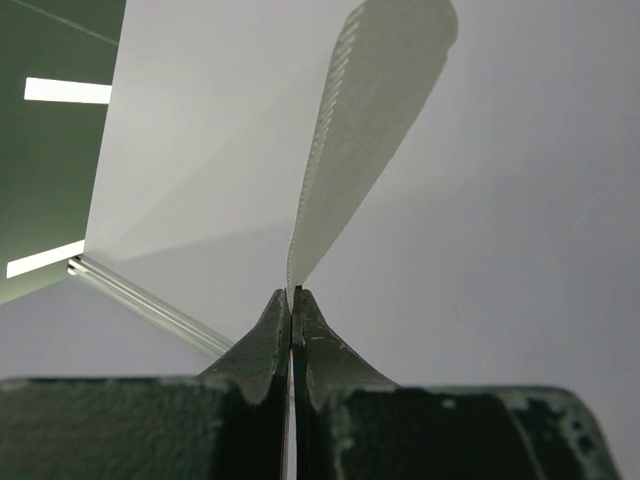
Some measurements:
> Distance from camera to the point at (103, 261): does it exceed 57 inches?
No
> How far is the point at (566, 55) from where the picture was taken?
Roughly 18.9 inches
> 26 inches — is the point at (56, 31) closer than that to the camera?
No
